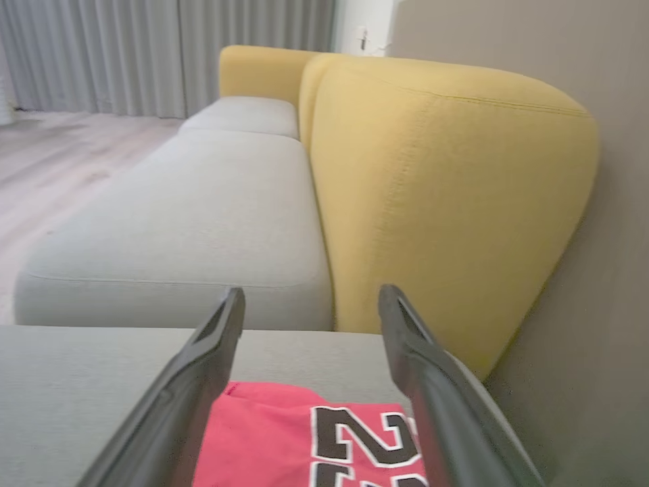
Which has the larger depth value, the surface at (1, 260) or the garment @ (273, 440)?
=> That would be the surface at (1, 260).
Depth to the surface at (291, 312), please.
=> 58.0 centimeters, roughly.
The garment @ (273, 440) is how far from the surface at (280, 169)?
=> About 90.9 centimeters apart.
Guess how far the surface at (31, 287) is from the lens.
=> Estimated at 51.5 centimeters.
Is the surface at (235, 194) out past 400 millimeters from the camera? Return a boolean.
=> True
